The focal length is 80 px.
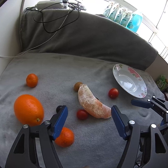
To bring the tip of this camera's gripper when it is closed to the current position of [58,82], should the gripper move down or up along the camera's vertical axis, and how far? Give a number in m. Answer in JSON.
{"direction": "up", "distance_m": 0.043}

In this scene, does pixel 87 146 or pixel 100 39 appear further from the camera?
pixel 100 39

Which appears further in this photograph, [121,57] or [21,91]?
[121,57]

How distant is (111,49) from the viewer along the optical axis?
34.6cm

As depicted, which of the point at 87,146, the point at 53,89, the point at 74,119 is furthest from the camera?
the point at 53,89

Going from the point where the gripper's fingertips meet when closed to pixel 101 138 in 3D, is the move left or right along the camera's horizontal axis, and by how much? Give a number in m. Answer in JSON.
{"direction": "right", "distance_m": 0.027}

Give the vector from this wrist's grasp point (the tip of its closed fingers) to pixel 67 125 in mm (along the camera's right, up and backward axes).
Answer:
(-45, -50, -23)

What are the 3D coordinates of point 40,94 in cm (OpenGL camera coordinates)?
(-11.2, -2.6, -18.2)

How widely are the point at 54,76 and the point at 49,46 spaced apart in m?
0.175

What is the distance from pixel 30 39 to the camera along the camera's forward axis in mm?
256

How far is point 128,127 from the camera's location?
6.4 centimetres

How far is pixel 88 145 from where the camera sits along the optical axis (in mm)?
129

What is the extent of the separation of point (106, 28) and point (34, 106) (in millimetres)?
358

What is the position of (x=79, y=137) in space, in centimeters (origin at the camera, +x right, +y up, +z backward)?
(-1.0, -11.2, -14.0)

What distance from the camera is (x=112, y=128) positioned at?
16.4 centimetres

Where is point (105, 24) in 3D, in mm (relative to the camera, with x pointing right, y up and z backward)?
(81, 247, -251)

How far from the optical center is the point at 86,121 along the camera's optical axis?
167 mm

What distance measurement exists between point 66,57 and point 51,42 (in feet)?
0.358

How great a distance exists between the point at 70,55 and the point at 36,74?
0.163 meters

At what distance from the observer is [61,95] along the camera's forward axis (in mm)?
198

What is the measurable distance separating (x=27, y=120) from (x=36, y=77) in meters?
0.127

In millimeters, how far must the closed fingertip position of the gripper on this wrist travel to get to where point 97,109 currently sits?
47

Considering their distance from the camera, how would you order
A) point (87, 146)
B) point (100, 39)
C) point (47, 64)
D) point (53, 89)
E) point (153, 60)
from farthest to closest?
1. point (153, 60)
2. point (100, 39)
3. point (47, 64)
4. point (53, 89)
5. point (87, 146)

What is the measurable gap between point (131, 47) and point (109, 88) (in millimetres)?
282

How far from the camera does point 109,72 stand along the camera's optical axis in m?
0.306

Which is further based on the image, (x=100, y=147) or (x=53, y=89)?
(x=53, y=89)

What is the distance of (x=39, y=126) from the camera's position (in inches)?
2.61
